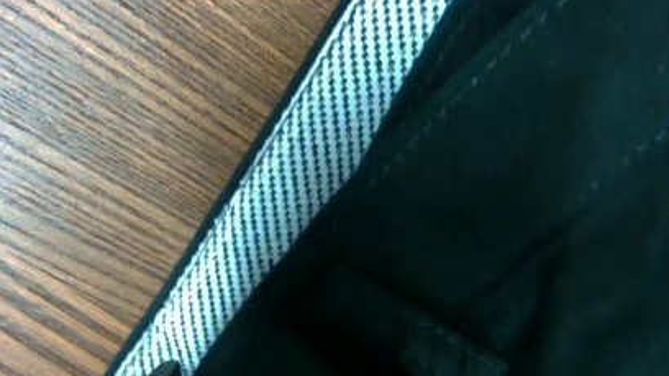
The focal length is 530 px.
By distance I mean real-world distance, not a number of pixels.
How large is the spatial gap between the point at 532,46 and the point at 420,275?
0.152ft

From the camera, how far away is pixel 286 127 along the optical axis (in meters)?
0.094

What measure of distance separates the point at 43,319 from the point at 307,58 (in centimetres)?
7.2

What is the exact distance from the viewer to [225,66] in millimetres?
92

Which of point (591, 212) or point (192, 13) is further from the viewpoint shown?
point (591, 212)

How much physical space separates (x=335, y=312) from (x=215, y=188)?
0.110 feet

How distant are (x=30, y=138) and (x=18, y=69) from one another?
0.012 m

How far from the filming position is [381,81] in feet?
0.304

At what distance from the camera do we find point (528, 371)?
11.8 cm

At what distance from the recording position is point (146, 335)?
102mm

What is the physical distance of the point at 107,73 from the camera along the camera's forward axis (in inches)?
3.48

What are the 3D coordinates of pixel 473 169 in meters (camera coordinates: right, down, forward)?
(0.025, -0.003, 0.100)

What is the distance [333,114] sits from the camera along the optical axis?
3.66 inches

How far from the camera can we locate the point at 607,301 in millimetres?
116

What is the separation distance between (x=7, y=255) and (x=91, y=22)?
0.047m

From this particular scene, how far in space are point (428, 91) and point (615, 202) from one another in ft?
0.152

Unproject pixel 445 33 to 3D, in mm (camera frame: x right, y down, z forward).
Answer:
(18, -26, 93)

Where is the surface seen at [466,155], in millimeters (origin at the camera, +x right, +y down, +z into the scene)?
(24, -6, 99)

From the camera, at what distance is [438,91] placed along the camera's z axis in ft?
0.312
